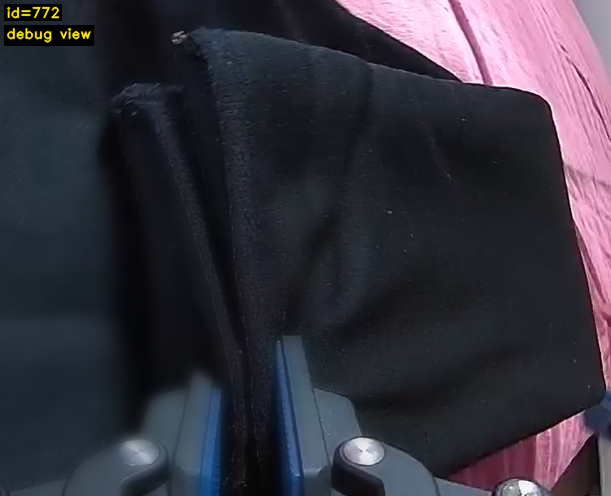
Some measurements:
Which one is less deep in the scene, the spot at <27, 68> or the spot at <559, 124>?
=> spot at <27, 68>
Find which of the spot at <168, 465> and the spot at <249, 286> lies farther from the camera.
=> spot at <249, 286>
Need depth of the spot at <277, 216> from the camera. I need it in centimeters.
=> 13.3
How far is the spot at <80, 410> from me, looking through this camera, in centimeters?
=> 12.2
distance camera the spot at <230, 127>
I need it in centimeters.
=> 12.4
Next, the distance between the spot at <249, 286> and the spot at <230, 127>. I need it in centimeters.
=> 3.9
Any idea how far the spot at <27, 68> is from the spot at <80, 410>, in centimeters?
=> 9.9
